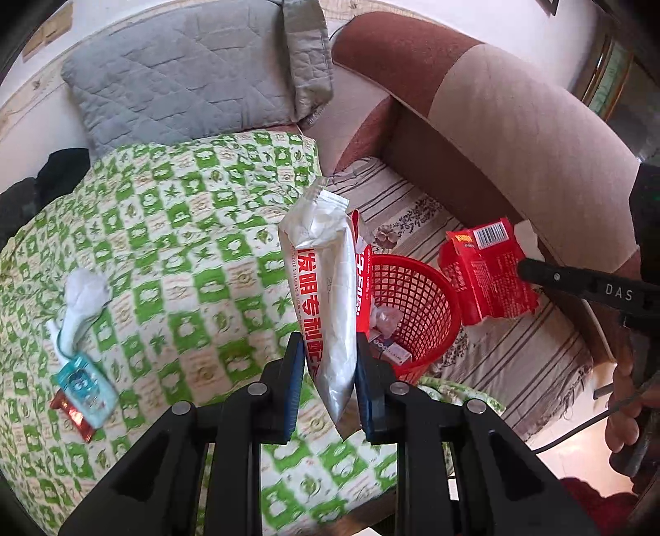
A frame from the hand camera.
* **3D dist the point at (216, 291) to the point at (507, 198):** 45 cm
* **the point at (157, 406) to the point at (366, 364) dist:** 23 cm
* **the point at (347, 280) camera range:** 10 cm
